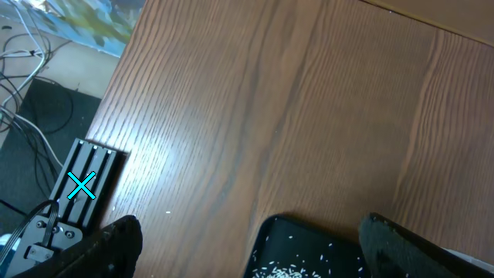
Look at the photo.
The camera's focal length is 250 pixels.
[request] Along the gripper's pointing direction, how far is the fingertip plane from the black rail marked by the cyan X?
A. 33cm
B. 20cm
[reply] B.
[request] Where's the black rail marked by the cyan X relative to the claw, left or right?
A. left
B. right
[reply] A.
